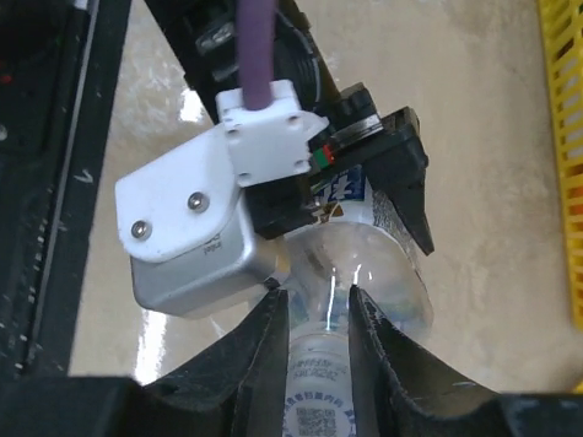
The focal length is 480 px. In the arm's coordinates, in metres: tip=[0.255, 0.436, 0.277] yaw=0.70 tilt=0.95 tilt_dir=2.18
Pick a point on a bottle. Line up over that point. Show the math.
Bottle: at (357, 244)
Spot straight below the gripper: (283, 283)
Error right in the image ≈ 0.015 m
Error up in the image ≈ 0.018 m
Image right, in the arm's axes = (cos(yaw), sin(yaw)) = (cos(0.70), sin(0.70)) = (0.765, 0.644)
Image up, in the arm's axes = (-sin(yaw), cos(yaw)) = (-0.644, 0.765)
Move = error right × image right + error up × image up = 0.015 × (0.765, 0.644) + 0.018 × (-0.644, 0.765) = (0.000, 0.023) m
Goal = tip + move = (0.255, 0.436) + (0.000, 0.023) = (0.255, 0.459) m
Length of the move = √(0.000² + 0.023²) = 0.023 m
Already lined up (within 0.02 m)? 0.023 ≥ 0.02, so no
